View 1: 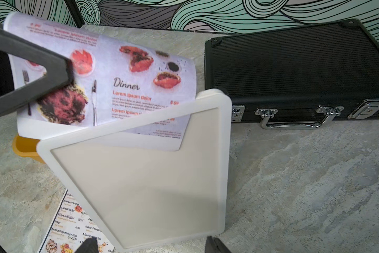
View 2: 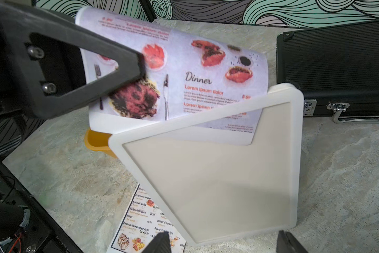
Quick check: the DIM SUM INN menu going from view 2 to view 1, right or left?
left
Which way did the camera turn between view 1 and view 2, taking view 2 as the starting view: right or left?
right
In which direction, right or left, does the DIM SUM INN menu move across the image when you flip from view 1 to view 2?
right
